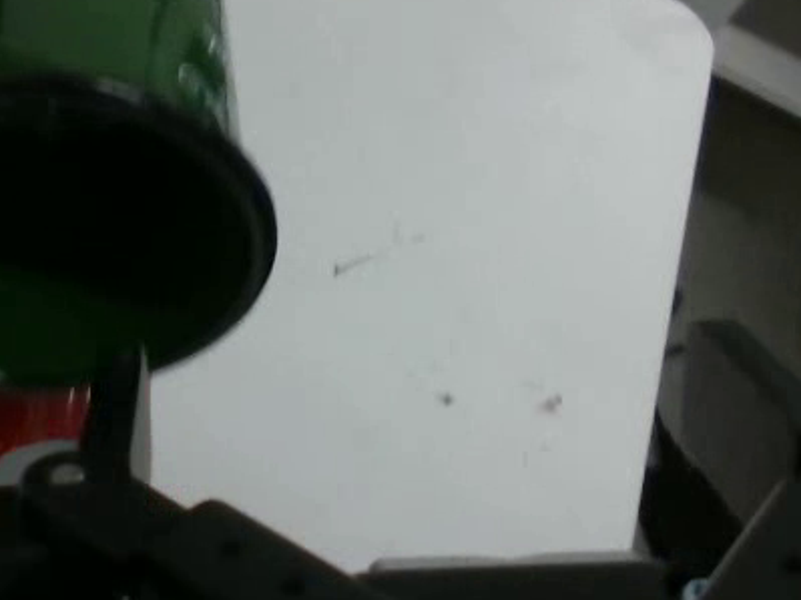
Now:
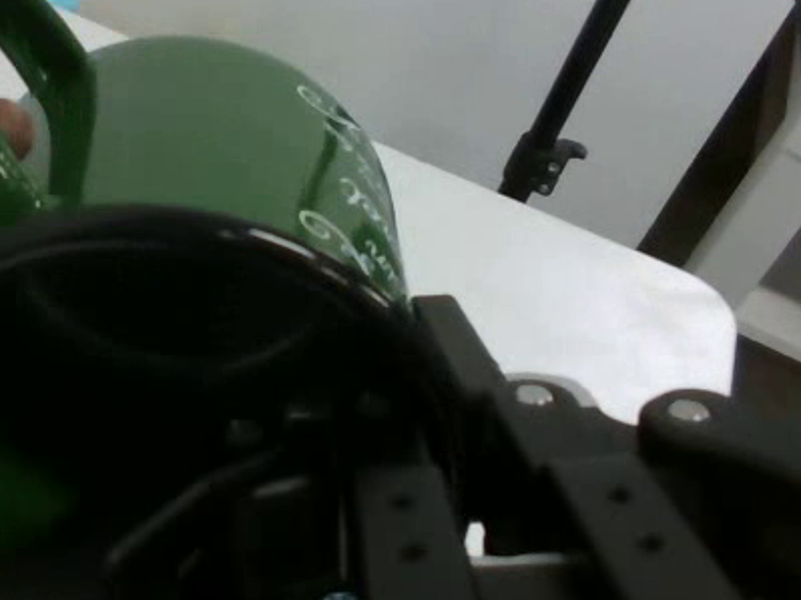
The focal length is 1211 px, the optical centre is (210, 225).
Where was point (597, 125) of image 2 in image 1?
out of view
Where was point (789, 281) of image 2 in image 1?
[760, 21]
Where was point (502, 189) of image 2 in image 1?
out of view
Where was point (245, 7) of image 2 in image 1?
out of view
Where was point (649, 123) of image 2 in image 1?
out of view
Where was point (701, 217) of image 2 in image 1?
out of view
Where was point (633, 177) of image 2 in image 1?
out of view
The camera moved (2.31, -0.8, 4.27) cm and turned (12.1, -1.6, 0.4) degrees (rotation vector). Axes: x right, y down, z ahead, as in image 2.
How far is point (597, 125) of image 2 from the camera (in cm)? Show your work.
Match in image 1: out of view, so can't triangulate
Depth ≈ 112.9 cm
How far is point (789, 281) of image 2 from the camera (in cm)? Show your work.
Match in image 1: (760, 21)
Lens distortion: small
Without the rotation = (760, 21) rotated by (-12.1, 1.6, -0.4) degrees = (793, 274)
Shift in y = 274 - 281 = -7 px, too small to triangulate
Depth ≈ 127.7 cm
